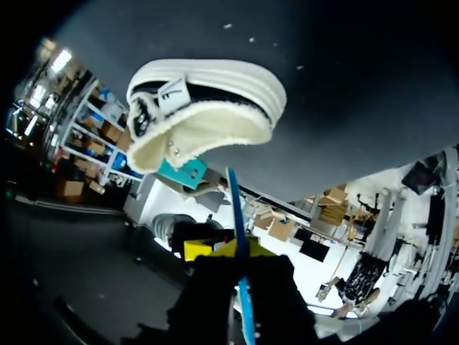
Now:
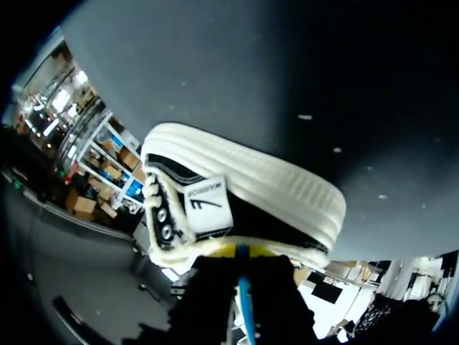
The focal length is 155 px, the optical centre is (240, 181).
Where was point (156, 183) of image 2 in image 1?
[138, 103]
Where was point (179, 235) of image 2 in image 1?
[153, 120]
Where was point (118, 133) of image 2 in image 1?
[98, 109]
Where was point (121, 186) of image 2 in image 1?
[106, 161]
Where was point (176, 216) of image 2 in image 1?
[152, 111]
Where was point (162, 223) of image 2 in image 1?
[141, 122]
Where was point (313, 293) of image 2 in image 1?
[300, 251]
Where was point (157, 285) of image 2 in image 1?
[152, 254]
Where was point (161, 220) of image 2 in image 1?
[140, 121]
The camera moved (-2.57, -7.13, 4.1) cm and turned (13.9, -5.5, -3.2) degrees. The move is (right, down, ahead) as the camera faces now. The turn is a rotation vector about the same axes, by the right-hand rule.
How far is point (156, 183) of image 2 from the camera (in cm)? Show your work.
Match in image 1: (138, 103)
Lens distortion: too large to triangulate
Estimated depth: about 15.0 cm
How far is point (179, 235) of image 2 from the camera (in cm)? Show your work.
Match in image 1: (153, 120)
Lens distortion: too large to triangulate
Estimated depth: about 10.5 cm
